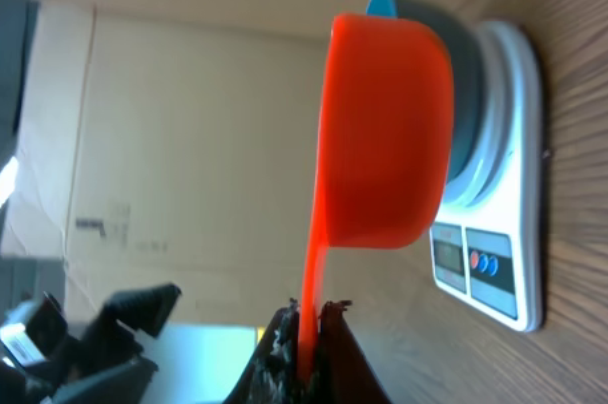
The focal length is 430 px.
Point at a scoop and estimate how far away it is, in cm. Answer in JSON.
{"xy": [386, 101], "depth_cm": 8.8}
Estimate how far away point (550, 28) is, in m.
0.28
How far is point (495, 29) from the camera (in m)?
0.30
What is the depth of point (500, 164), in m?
0.29
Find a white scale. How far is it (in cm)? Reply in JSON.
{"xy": [484, 233], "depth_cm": 31.0}
